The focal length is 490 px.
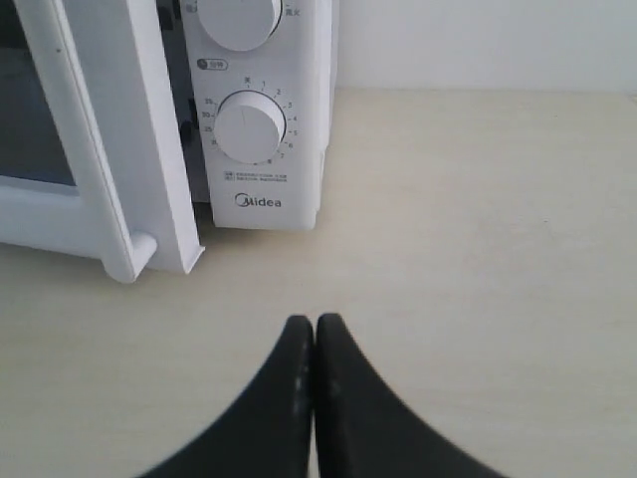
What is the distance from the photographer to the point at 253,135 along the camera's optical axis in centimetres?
31.5

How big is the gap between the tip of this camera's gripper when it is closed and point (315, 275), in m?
0.25

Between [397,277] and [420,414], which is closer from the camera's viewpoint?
[420,414]

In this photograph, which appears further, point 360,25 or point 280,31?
point 360,25

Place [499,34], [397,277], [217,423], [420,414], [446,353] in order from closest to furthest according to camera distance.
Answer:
[217,423] → [420,414] → [446,353] → [397,277] → [499,34]

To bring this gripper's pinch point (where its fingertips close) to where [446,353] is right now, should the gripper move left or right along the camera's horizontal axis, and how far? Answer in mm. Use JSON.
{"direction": "right", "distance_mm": 83}

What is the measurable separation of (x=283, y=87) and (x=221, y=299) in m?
0.15

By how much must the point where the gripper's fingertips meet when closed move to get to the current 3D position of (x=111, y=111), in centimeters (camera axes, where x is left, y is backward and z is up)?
(10.3, -12.9, 8.6)

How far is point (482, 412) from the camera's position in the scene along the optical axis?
11.04 inches

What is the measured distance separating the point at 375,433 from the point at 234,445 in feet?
0.06

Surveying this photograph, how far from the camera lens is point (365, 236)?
0.41m

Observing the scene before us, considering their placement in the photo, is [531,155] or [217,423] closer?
[217,423]

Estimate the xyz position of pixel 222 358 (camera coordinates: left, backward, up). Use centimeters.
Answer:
(5.9, -30.9, -8.8)

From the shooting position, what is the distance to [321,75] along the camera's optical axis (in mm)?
327

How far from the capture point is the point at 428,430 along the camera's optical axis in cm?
7.0

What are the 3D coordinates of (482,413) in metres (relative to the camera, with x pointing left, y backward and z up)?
(-0.093, -0.280, -0.110)

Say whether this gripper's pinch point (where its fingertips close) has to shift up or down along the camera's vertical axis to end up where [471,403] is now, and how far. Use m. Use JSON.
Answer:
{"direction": "down", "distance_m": 0.075}

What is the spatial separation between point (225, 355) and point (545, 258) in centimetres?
25.3

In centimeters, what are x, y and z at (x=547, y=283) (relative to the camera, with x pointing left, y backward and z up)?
(-16.9, -36.3, -4.7)

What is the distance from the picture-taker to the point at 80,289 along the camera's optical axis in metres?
0.36

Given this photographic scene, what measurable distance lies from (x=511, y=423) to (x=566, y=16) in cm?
50.2

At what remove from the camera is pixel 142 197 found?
0.28 meters

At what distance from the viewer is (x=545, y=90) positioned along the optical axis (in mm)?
641

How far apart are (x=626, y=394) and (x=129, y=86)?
323 millimetres

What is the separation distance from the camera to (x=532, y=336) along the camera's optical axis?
32.4 centimetres

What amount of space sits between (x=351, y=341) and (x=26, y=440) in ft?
0.84

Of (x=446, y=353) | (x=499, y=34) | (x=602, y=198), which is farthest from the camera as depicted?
(x=499, y=34)
